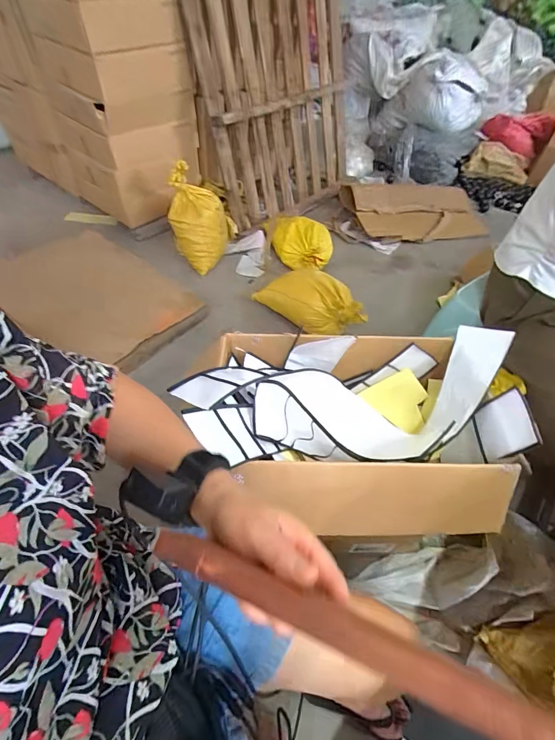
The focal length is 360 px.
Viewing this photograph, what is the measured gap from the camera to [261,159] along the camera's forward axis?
205.5 centimetres

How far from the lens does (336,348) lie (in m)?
0.675

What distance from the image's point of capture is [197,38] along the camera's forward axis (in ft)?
5.246

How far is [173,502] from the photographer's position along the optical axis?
0.281 meters

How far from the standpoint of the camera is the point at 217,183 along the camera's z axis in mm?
1914

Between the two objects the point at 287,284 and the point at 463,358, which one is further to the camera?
the point at 287,284

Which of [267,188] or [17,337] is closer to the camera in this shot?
[17,337]

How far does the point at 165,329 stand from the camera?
1380 mm

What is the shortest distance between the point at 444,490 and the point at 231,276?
4.756ft

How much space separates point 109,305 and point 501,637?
157.9 cm

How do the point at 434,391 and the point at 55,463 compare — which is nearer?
the point at 55,463

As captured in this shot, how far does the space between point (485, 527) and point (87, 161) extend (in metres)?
2.125

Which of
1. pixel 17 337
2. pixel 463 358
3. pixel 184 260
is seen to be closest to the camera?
pixel 17 337

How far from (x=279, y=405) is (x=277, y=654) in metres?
0.358

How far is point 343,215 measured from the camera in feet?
6.722

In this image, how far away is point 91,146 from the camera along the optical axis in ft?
5.449

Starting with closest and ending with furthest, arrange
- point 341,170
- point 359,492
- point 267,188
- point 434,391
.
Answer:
point 359,492, point 434,391, point 267,188, point 341,170

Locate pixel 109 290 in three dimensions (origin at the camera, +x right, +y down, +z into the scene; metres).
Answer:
(-0.677, -0.318, 1.451)

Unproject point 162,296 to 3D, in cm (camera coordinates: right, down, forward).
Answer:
(-44.3, -28.2, 138.9)

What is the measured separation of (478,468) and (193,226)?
1.554m

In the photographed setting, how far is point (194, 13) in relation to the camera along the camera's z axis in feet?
5.075

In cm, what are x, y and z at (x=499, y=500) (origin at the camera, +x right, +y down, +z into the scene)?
(32.8, 19.3, 53.4)

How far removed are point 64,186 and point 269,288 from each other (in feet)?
4.942
